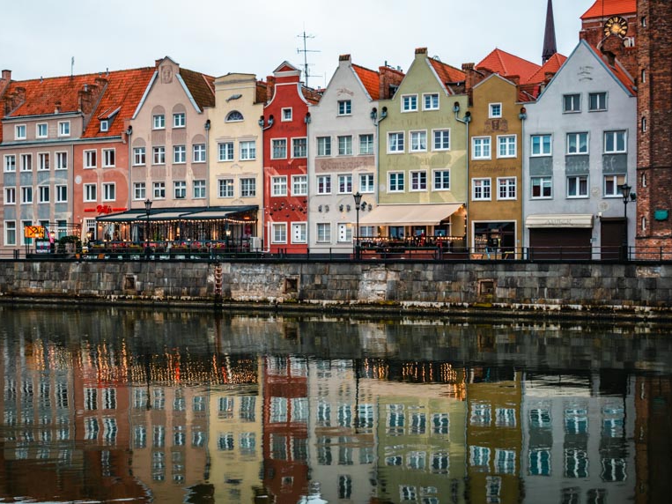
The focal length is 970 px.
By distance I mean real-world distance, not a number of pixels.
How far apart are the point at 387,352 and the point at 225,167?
117 ft

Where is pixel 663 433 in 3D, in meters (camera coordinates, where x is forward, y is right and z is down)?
(20.79, 7.01, 3.87)

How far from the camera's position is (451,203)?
6019 cm

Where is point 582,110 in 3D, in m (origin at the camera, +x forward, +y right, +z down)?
(56.90, 14.45, -8.28)

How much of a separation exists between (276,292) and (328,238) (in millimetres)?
10927

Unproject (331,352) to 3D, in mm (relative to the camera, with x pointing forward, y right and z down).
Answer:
(34530, -158, 3597)

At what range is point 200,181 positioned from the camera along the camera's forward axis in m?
68.3

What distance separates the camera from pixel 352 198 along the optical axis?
62.6 metres

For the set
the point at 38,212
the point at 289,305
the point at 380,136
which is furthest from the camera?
the point at 38,212

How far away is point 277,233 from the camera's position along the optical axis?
214ft

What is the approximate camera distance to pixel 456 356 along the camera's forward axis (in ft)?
109

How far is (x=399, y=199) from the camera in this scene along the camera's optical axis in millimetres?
61493

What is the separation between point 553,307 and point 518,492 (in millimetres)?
30832

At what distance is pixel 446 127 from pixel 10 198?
35636mm

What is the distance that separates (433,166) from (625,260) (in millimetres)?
18122

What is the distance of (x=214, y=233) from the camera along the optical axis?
63.9 metres

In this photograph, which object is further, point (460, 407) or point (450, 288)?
point (450, 288)

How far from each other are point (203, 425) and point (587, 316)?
2785 centimetres

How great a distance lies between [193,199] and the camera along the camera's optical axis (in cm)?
6832

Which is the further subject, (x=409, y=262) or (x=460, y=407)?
(x=409, y=262)

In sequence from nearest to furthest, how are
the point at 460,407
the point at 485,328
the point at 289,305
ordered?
the point at 460,407, the point at 485,328, the point at 289,305

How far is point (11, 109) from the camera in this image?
7676 cm

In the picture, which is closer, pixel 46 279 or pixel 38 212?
pixel 46 279
